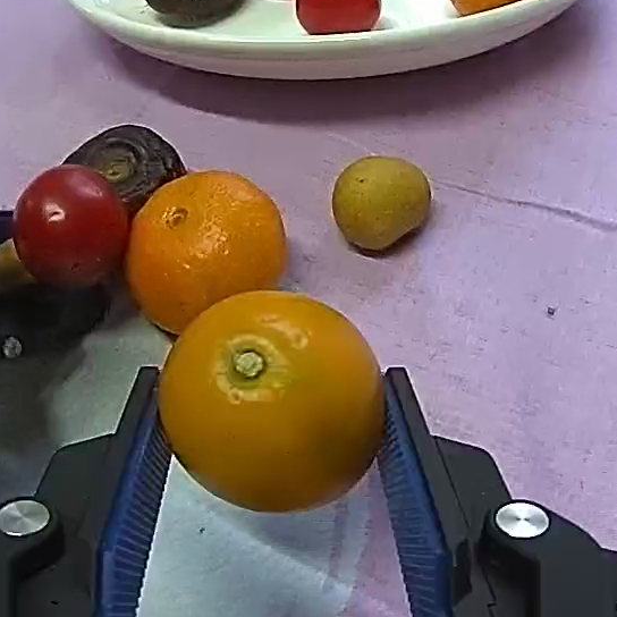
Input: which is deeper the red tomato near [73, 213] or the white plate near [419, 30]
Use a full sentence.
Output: Given the red tomato near [73, 213] and the white plate near [419, 30], the farther one from the lens is the white plate.
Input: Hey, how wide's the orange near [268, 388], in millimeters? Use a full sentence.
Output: The real width of the orange near [268, 388] is roughly 36 millimeters.
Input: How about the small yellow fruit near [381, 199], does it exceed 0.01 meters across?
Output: Yep
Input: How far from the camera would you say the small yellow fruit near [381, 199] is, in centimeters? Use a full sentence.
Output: The z-distance from the camera to the small yellow fruit near [381, 199] is 18.7 centimeters.
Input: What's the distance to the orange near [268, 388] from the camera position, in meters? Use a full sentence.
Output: The distance between the lens and the orange near [268, 388] is 0.102 meters.
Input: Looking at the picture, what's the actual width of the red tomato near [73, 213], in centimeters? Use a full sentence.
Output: The physical width of the red tomato near [73, 213] comes out to 2.9 centimeters.
